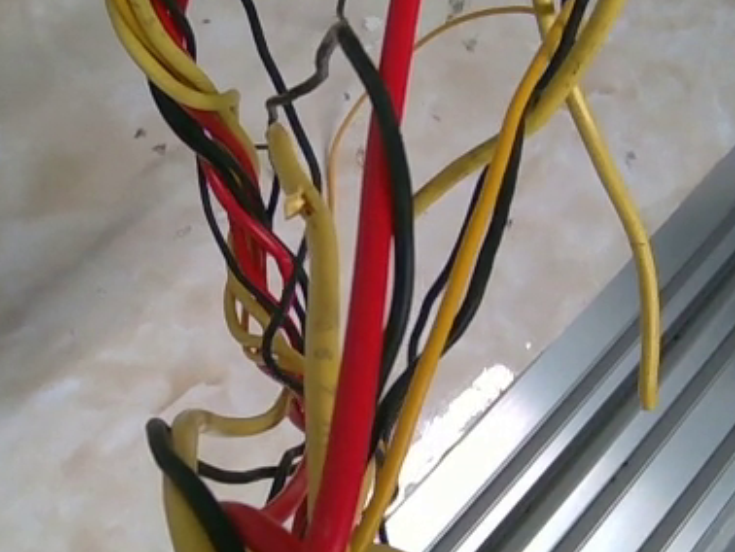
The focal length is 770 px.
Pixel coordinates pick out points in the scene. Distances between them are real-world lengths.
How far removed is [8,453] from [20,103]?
11.5 cm

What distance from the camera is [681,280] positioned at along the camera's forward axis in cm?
34.3

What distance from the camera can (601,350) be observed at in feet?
1.048

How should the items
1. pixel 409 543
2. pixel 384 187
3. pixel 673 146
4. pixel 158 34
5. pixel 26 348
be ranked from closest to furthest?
pixel 384 187, pixel 158 34, pixel 26 348, pixel 409 543, pixel 673 146

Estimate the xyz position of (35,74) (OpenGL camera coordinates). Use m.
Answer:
(-0.113, 0.068, -0.254)

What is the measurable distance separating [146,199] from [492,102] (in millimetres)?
148

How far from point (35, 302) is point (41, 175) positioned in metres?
0.043

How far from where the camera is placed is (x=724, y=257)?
355 millimetres

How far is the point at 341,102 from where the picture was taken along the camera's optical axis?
0.969ft

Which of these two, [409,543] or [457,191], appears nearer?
[409,543]

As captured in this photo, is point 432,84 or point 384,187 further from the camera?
point 432,84

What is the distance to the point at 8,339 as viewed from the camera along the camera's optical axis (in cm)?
23.6

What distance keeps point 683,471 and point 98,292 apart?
0.246 metres

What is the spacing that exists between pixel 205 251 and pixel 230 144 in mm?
116

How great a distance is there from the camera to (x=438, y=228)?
30.1cm

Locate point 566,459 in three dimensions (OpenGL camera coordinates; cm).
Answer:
(7.8, -7.3, -30.5)

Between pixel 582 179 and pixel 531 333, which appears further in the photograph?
pixel 582 179

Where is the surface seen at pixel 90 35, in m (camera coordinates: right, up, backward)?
(-0.097, 0.084, -0.263)

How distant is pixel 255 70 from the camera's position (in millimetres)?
284

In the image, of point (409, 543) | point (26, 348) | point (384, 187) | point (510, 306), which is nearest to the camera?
point (384, 187)

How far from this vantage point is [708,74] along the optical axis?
36.9 centimetres

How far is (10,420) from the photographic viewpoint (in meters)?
0.232

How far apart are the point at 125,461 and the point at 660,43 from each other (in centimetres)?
29.5
